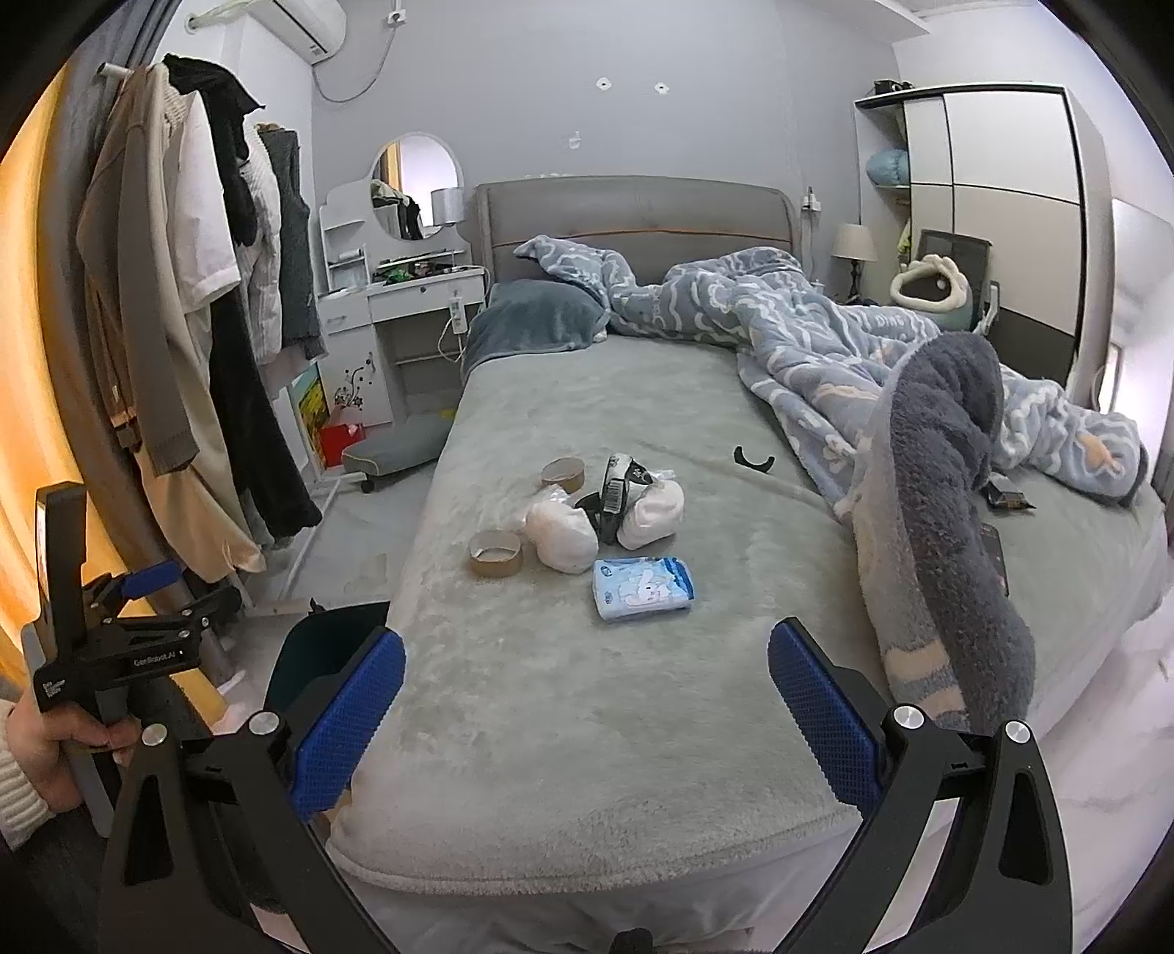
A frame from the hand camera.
> Which direction, right or left, gets the carton at pixel 615,494 over to the bin at pixel 323,654?
Left.
> To get to the bin at pixel 323,654, does the carton at pixel 615,494 need to travel up or down in the frame?
Down.
> Keeping the bin at pixel 323,654 where it is, which way must the tissue pack be moved to reach it, right or left?
Left.
> Is the bin at pixel 323,654 a place that the tissue pack reaches by moving closer to the camera or farther from the camera?
Farther.
